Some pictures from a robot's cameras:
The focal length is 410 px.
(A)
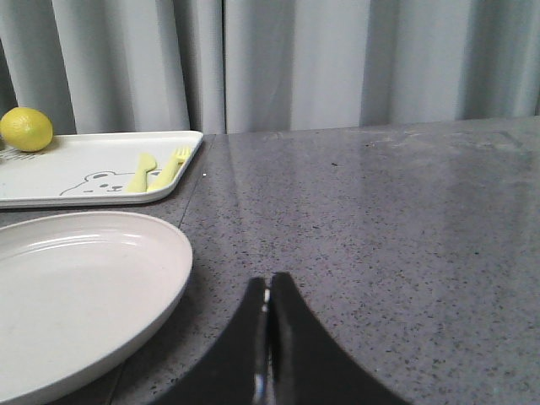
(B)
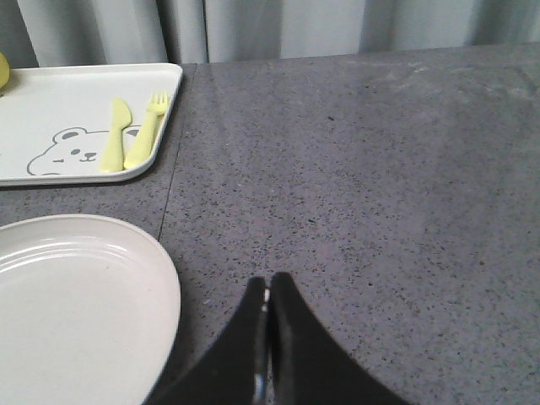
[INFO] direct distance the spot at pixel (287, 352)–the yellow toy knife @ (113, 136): 17 inches
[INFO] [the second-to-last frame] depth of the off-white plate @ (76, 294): 12 inches
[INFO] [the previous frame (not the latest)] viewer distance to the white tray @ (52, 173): 21 inches
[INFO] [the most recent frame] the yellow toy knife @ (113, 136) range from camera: 18 inches
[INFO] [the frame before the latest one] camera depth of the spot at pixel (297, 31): 26 inches
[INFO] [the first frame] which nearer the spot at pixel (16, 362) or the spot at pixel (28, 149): The spot at pixel (16, 362)
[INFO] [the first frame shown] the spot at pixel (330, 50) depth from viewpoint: 26 inches
